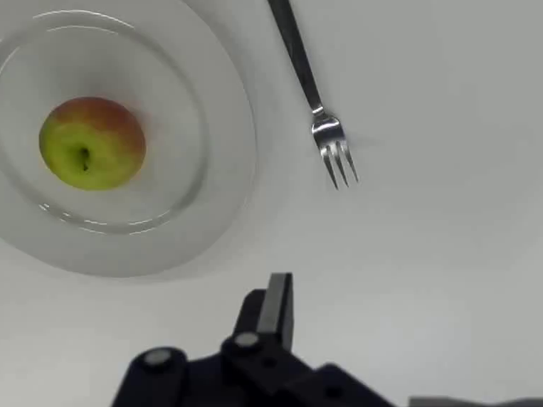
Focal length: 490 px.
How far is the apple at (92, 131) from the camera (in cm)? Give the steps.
Actual size ≈ 6.5 cm
Edges: (92, 97), (92, 190)
Apparent size = 190 - 97 = 93 px
Distance from the camera = focal length * actual size / apparent size = 490 * 6.5 / 93 = 34.2 cm
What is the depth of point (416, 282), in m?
0.478
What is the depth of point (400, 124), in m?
0.405
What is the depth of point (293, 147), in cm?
41.2
